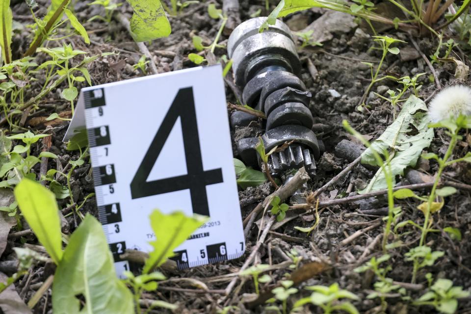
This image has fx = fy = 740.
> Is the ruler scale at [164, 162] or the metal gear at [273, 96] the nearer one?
the ruler scale
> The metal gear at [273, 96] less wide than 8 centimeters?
yes
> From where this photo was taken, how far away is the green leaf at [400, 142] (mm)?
approx. 402 millimeters
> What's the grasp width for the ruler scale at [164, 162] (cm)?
approx. 7.0 centimeters
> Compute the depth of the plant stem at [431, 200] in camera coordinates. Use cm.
approx. 33.9 centimeters
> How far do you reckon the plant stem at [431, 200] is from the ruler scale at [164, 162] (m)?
approx. 0.129 meters
